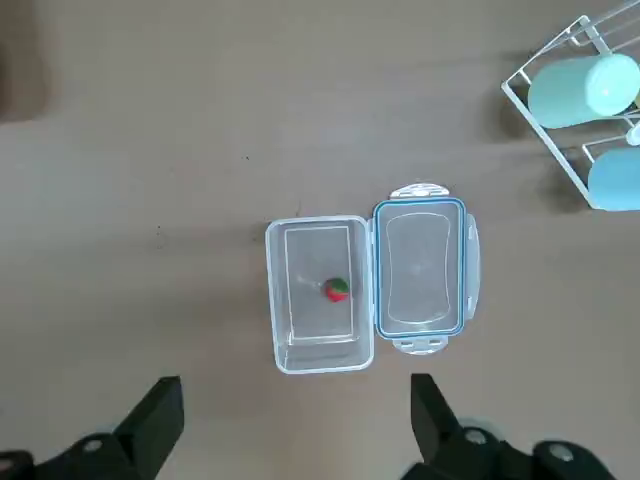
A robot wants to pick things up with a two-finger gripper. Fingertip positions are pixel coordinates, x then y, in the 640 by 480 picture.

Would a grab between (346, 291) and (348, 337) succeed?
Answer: No

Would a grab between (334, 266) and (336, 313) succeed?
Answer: Yes

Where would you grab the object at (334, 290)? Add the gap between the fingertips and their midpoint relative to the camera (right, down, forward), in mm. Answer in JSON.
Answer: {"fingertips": [[335, 275], [336, 305]], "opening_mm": 44, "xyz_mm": [21, 70, 553]}

